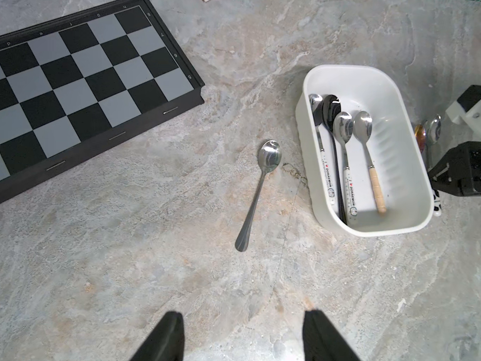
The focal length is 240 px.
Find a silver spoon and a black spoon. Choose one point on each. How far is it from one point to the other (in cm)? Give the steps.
Silver spoon: pixel (362, 119), depth ~ 40.6 cm
Black spoon: pixel (331, 108), depth ~ 39.9 cm
Offset across the image ~ 5.8 cm
Depth offset = 40.6 - 39.9 = 0.7 cm
Total distance = sqrt(offset across the image**2 + depth offset**2) = sqrt(5.8**2 + 0.7**2) = 5.8 cm
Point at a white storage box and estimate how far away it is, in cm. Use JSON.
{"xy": [362, 85], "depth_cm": 40.3}
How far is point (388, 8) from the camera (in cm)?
52.8
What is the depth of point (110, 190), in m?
0.323
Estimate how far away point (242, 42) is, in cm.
43.2
